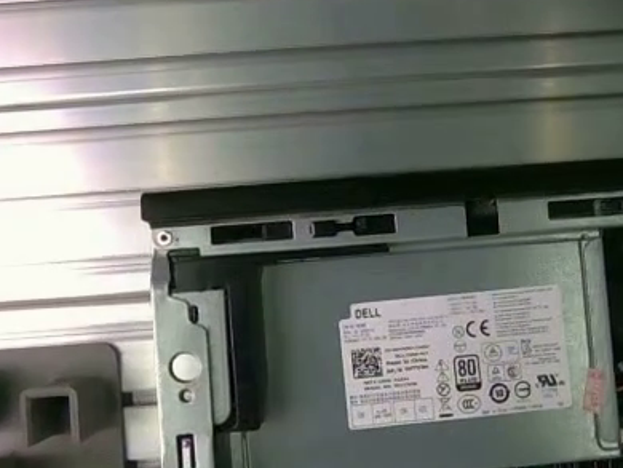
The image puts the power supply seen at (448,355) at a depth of 0.214 m.
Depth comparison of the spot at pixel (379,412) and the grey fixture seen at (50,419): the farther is the grey fixture seen at (50,419).
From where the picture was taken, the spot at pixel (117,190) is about 0.380 m away.
